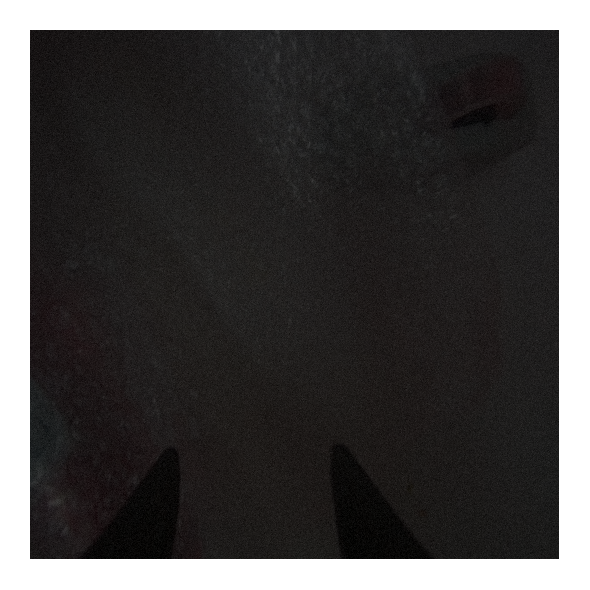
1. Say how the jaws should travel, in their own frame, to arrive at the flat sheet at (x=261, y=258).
Travel 0.1 cm to the left, 2.6 cm up and 10.8 cm forward.
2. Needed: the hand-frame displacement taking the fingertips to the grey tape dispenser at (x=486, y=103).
Approximately 12.3 cm to the right, 10.3 cm up and 12.8 cm forward.
